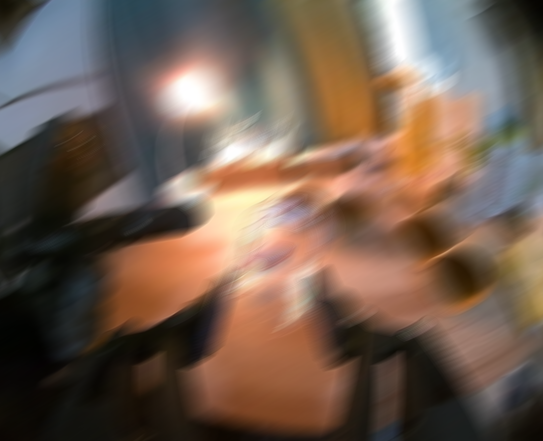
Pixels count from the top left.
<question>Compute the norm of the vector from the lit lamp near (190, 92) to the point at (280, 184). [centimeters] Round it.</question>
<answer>33 cm.</answer>
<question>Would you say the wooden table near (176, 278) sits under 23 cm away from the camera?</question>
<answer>No.</answer>
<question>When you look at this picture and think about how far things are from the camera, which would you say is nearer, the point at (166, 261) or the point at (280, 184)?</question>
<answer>The point at (166, 261).</answer>
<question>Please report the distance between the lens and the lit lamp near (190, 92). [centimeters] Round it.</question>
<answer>41 cm.</answer>
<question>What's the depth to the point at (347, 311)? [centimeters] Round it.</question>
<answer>8 cm.</answer>
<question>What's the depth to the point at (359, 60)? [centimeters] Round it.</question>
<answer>37 cm.</answer>
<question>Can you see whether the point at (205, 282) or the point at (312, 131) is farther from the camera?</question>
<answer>The point at (312, 131).</answer>
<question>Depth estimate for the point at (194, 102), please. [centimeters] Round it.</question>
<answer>46 cm.</answer>
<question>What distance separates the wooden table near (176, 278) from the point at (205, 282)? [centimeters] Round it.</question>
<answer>6 cm.</answer>
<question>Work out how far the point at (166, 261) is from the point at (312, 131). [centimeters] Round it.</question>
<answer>48 cm.</answer>
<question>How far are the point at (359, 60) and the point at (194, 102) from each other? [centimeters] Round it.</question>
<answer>44 cm.</answer>
